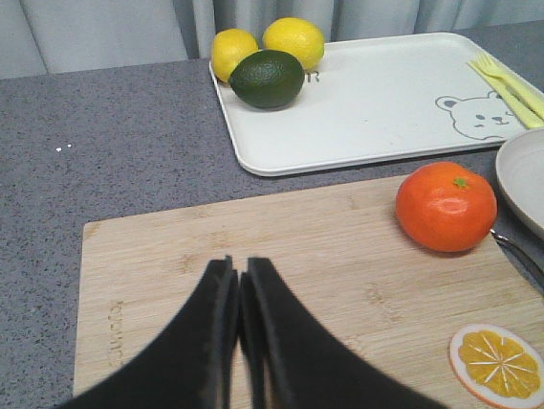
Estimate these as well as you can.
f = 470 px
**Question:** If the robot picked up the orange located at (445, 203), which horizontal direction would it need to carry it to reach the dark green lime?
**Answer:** left

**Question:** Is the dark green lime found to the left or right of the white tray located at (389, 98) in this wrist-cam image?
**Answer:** left

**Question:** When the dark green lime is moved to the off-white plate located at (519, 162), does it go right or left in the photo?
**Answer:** right

